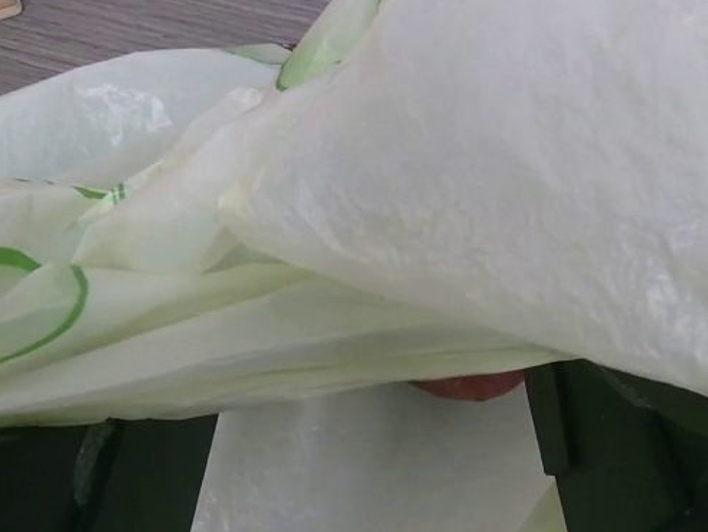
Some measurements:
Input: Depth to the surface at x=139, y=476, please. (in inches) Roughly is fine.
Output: 4 inches.
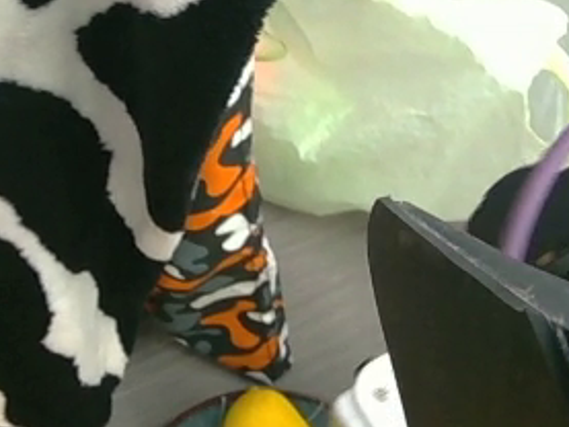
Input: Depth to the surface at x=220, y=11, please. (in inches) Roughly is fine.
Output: 8 inches.
